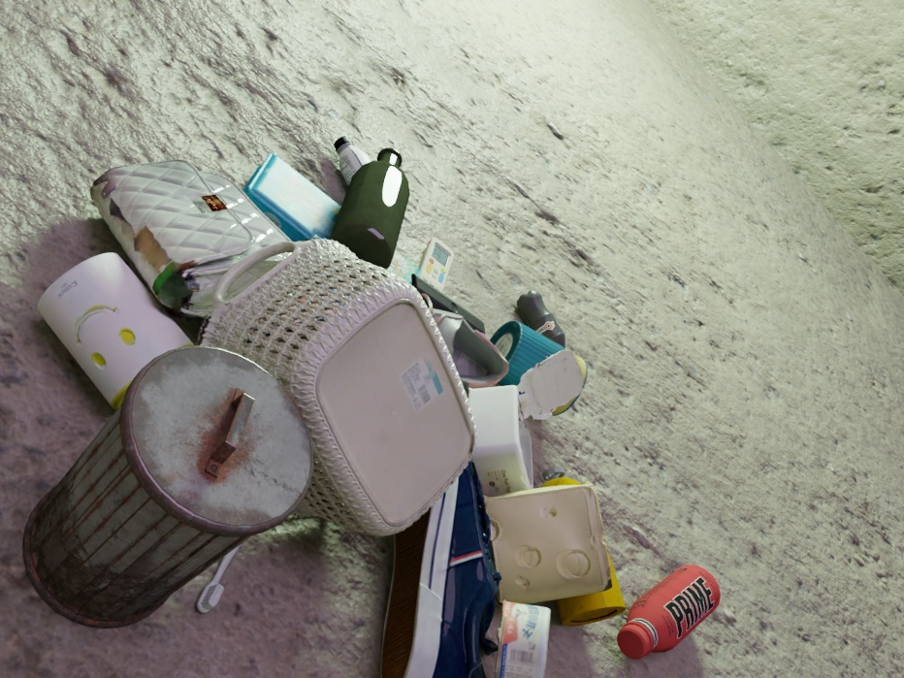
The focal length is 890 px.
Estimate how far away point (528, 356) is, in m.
1.069
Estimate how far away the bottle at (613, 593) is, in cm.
96.9
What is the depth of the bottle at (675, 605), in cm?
101.2
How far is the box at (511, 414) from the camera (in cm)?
97.5
